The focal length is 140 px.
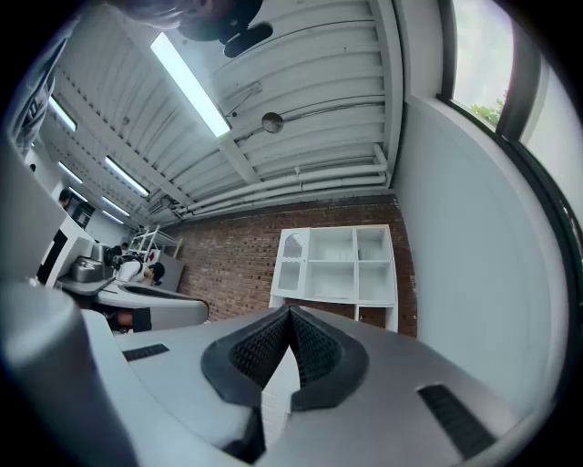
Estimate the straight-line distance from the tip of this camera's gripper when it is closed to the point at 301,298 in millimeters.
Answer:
1012

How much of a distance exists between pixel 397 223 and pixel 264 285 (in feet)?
5.420

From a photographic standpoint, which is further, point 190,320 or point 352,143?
point 352,143

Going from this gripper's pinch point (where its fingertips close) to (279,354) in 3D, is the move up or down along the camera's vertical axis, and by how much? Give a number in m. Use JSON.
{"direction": "down", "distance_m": 0.040}

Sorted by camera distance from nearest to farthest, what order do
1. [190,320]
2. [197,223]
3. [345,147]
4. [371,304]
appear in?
1. [190,320]
2. [371,304]
3. [345,147]
4. [197,223]

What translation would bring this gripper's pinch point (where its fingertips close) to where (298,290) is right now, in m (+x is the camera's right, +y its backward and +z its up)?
(0.056, -0.948, -0.377)

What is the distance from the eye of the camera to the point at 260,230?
6.184 feet

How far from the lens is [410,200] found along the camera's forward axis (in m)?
1.104

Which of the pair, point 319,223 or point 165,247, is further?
point 165,247

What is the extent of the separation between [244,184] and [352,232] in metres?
1.796

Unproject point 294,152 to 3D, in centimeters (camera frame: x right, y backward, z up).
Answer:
(3.1, -156.6, 104.7)

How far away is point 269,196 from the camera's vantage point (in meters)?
1.777

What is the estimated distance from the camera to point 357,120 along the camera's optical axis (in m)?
1.109

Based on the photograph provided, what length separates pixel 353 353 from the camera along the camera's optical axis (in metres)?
0.051

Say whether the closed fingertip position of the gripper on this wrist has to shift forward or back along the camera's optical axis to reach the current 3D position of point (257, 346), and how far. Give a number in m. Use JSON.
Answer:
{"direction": "back", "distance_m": 0.038}

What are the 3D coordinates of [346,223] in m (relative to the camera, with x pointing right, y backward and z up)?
(0.625, -1.514, 0.155)

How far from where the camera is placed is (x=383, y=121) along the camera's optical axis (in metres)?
1.033

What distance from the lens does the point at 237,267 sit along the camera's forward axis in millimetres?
1735

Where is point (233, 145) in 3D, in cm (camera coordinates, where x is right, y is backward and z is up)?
(-72.6, -145.1, 112.9)

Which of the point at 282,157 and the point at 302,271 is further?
the point at 282,157

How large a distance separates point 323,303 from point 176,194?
10.560ft

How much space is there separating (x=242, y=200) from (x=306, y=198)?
36.36 inches

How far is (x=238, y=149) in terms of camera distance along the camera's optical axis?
152.6cm

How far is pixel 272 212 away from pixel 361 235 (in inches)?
48.76

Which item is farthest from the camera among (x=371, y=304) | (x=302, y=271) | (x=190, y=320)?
(x=302, y=271)

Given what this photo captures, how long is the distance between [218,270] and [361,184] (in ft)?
7.243

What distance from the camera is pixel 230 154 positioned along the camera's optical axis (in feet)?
4.735
